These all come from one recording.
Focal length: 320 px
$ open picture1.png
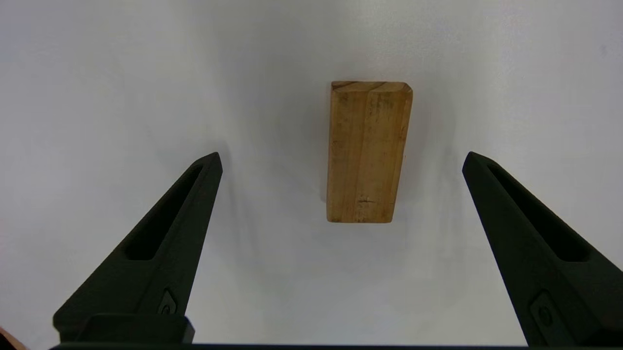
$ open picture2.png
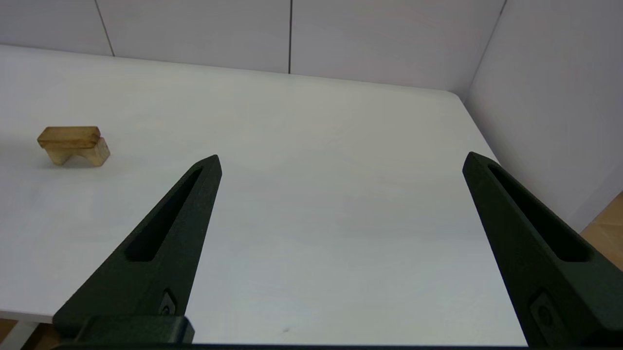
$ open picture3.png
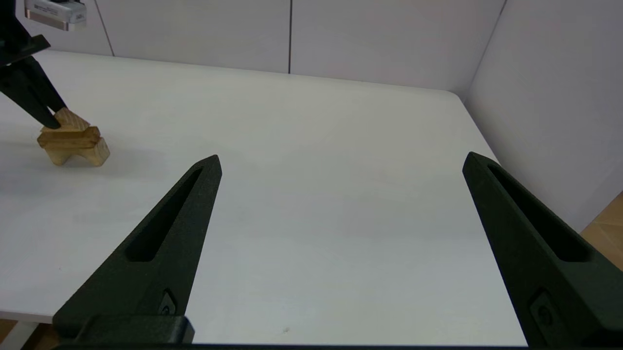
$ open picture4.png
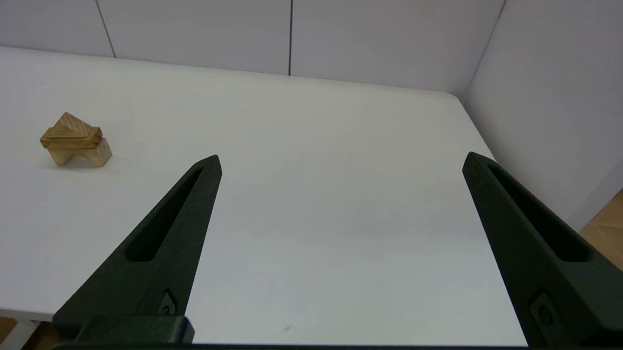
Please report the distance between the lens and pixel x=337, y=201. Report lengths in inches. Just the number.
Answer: 14.9
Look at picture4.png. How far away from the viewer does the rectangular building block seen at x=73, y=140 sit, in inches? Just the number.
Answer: 14.8
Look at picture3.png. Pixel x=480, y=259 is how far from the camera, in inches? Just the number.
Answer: 12.8
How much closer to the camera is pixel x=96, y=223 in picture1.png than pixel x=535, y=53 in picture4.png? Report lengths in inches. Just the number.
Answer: 10.8
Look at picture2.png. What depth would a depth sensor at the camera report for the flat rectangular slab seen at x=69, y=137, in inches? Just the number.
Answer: 14.8
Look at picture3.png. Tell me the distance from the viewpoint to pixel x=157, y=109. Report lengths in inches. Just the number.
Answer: 20.5
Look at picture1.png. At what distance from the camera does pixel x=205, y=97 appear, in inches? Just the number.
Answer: 5.8
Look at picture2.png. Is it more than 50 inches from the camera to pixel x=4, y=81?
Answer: No
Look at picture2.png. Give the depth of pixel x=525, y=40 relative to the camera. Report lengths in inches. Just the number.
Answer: 18.9
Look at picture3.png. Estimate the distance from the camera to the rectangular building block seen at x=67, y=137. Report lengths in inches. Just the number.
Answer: 14.7
